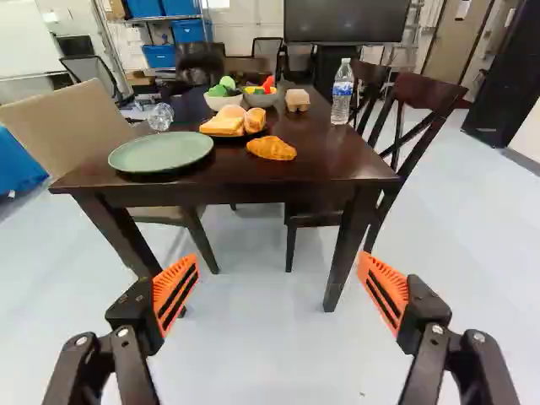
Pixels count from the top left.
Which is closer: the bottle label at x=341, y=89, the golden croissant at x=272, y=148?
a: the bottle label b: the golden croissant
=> b: the golden croissant
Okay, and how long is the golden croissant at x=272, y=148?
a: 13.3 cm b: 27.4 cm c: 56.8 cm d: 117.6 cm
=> a: 13.3 cm
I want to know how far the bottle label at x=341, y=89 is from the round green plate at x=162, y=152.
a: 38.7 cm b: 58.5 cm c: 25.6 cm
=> b: 58.5 cm
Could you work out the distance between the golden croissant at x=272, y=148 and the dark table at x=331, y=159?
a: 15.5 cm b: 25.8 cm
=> a: 15.5 cm
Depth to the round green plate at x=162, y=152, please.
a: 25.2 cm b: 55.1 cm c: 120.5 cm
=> b: 55.1 cm
